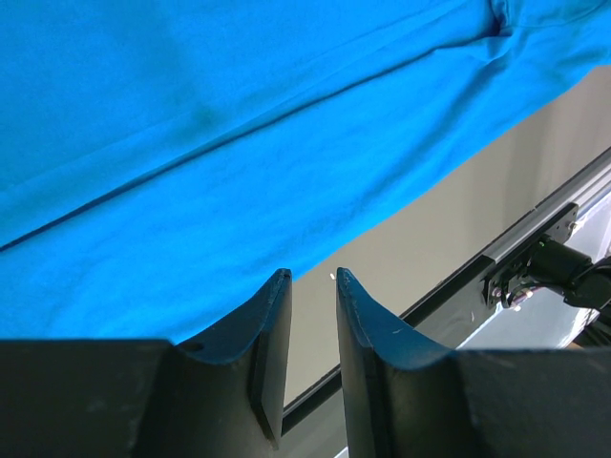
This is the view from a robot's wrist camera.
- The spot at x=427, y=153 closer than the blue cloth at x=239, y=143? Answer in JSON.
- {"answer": false}
